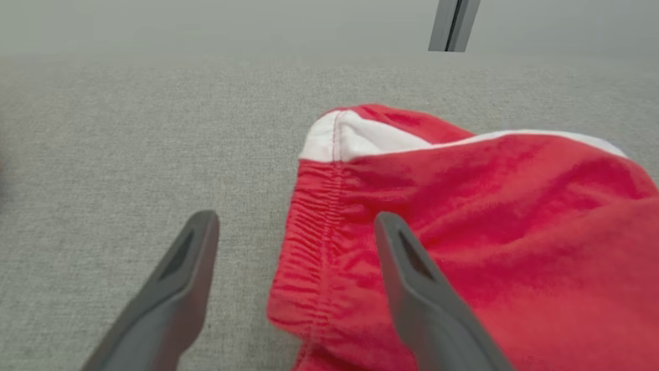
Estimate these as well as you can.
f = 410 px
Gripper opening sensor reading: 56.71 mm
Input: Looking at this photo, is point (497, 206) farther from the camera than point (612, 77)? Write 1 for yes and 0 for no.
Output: 0
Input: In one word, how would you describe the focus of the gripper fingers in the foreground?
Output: Blurry.
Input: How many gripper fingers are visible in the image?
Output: Two gripper fingers are visible.
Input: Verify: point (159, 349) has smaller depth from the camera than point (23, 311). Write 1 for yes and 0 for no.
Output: 1
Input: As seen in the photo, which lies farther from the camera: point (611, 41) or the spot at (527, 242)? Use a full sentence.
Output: Between point (611, 41) and the spot at (527, 242), the one lying at greater depth is point (611, 41).
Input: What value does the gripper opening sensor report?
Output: 56.71 mm.
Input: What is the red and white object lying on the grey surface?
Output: It is a piece of fabric that appears to be a garment.
